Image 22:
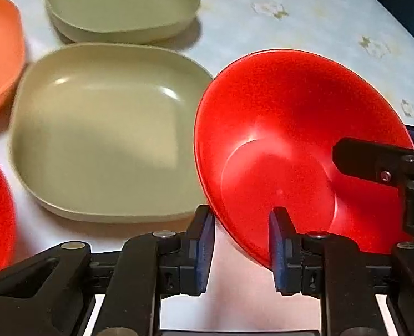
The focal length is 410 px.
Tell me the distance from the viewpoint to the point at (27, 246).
Its depth is about 8.4 inches.

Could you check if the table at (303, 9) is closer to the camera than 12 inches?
Nope.

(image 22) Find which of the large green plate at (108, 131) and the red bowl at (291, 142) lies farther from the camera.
Probably the large green plate.

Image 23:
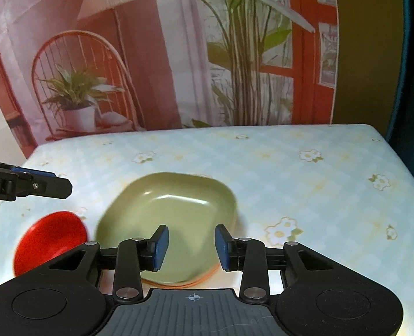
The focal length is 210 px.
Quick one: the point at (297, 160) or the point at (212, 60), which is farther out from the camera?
The point at (212, 60) lies farther out.

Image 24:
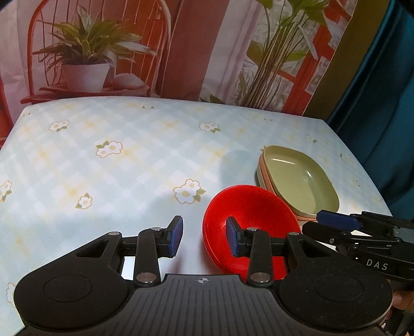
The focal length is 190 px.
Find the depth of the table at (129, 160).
Roughly 10.3 inches from the viewpoint.

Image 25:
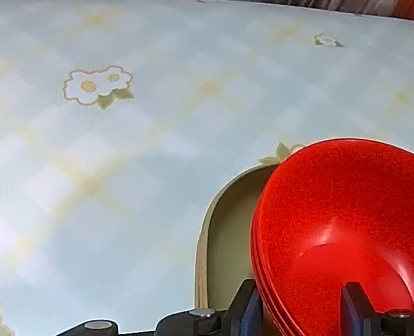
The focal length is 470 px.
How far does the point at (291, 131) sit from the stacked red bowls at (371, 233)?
The distance is about 4.2 inches.

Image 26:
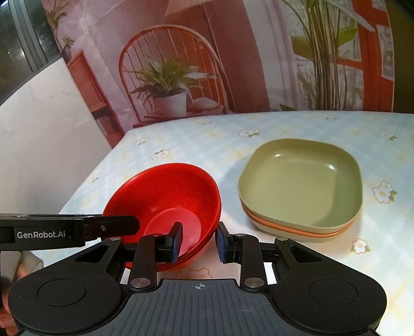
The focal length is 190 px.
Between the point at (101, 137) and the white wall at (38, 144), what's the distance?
Approximately 15.3 inches.

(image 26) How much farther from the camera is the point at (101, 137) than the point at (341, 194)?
It's 31.4 inches farther away.

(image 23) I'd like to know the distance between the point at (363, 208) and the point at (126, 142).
About 19.5 inches, straight-line.

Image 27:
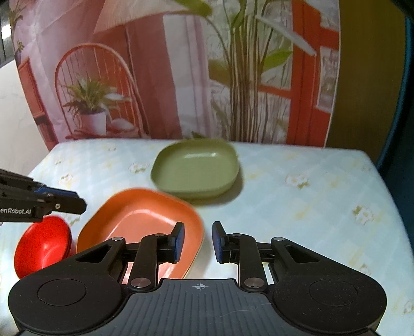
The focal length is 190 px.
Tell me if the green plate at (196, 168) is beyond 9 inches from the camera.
Yep.

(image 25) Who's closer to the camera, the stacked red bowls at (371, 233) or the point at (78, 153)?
Going with the stacked red bowls at (371, 233).

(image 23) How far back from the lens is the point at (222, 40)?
Maybe 16.5 inches.

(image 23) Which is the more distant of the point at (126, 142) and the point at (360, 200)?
That's the point at (126, 142).

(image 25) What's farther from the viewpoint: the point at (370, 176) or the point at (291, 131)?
The point at (291, 131) is more distant.

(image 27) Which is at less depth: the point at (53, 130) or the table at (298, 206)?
Looks like the table at (298, 206).

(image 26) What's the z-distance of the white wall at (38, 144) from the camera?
29.6 inches from the camera.

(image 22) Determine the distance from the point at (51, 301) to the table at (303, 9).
Around 17.8 inches.

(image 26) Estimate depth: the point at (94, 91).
Its depth is about 29.3 inches.

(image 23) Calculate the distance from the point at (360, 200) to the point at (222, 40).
My estimate is 16.4 inches.

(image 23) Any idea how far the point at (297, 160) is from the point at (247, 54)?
Looks like 10.2 inches.

